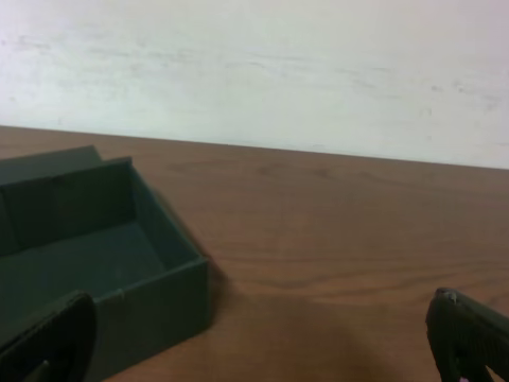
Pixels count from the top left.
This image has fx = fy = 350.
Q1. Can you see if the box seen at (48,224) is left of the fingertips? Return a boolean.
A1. true

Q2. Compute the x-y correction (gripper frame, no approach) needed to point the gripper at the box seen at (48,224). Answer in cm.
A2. 21 cm to the left; 10 cm down

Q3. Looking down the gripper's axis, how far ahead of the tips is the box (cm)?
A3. approximately 23 cm

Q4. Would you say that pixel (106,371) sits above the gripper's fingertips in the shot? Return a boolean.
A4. false

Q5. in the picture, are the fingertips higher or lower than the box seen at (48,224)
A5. lower

